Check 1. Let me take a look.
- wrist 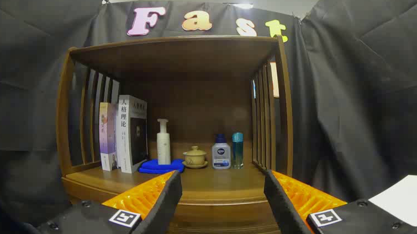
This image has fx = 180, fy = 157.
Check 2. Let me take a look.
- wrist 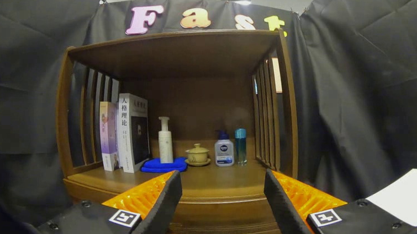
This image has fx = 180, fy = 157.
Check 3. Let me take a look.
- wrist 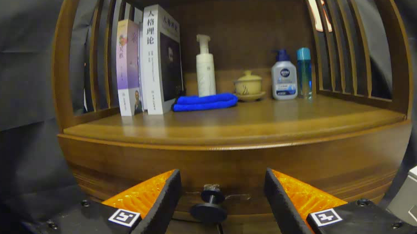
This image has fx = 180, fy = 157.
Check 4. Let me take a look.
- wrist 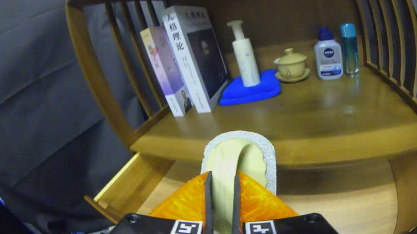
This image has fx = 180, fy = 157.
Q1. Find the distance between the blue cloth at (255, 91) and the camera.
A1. roughly 36.0 cm

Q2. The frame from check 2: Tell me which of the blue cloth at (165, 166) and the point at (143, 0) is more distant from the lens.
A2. the point at (143, 0)

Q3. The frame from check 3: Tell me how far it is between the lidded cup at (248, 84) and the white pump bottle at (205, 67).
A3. roughly 11.0 cm

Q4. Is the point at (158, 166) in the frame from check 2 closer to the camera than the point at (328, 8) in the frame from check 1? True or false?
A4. true

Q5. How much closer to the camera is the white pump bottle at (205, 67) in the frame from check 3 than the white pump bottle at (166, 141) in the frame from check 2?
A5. 15.5 cm

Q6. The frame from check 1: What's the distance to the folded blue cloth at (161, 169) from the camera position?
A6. roughly 50.4 cm

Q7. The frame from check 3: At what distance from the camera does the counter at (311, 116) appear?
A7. roughly 22.5 cm

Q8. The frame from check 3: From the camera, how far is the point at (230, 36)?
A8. roughly 47.0 cm

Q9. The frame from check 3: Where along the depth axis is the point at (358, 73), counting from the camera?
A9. roughly 24.6 cm

